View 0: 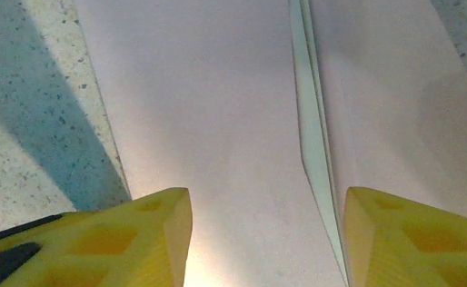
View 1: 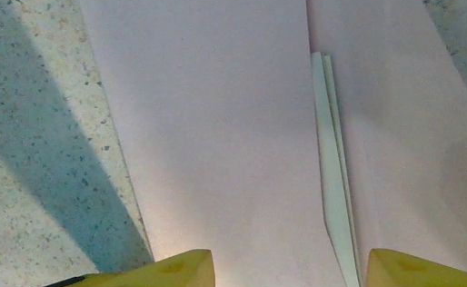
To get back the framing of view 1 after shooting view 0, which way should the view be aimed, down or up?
Up.
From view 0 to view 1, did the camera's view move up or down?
Up.
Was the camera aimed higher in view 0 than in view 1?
No.
